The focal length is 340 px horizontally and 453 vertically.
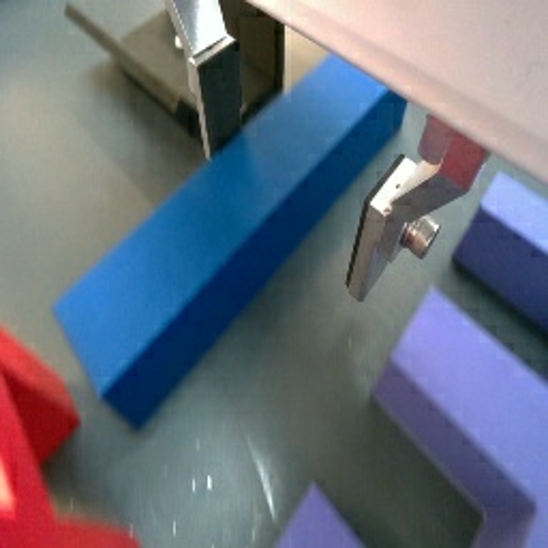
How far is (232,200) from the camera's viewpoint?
14.3cm

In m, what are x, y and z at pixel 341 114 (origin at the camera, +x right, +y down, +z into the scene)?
(0.036, -0.059, 0.163)

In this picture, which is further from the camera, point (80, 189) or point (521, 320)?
point (80, 189)

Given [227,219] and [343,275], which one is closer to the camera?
[227,219]

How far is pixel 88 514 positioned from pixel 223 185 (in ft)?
0.37

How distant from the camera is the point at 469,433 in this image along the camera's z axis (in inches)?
4.22

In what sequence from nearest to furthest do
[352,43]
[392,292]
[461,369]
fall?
[352,43] < [461,369] < [392,292]

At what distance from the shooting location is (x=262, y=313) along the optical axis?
162 mm

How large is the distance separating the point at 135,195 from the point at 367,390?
150 millimetres

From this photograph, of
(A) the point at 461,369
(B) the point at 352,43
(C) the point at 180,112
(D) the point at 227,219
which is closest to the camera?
(B) the point at 352,43

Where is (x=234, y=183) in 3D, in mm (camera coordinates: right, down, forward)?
(-15, -30, 147)

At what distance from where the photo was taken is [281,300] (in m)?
0.16

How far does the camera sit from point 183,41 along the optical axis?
6.03 inches

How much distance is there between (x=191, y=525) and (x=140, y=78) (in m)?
0.17

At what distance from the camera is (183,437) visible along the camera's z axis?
0.14 metres

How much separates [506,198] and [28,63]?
0.33m

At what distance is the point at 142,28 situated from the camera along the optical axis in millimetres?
260

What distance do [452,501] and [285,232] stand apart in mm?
106

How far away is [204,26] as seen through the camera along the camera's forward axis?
0.15 meters

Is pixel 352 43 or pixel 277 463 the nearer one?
pixel 352 43

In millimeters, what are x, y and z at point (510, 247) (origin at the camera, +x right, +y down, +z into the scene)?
(107, -9, 145)

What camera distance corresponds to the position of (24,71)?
25.4 centimetres

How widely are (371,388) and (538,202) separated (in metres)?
0.10
